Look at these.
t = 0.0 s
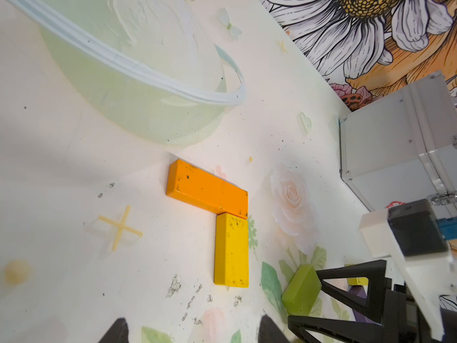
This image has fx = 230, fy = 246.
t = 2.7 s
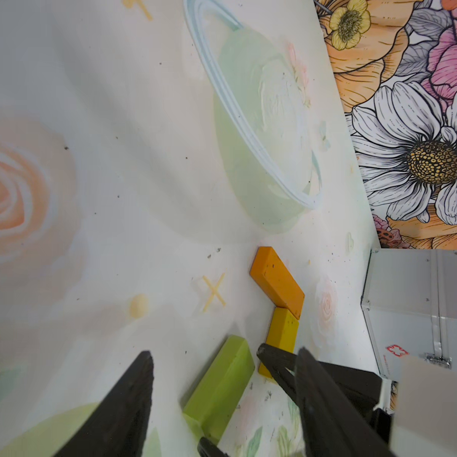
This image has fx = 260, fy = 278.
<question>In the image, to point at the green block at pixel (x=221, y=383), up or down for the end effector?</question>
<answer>down</answer>
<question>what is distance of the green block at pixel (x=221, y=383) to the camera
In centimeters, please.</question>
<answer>17.6cm</answer>
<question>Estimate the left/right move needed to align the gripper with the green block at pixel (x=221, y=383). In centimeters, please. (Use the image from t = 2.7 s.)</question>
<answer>left: 0.4cm</answer>
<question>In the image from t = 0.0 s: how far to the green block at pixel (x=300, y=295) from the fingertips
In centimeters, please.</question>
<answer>20.5cm</answer>
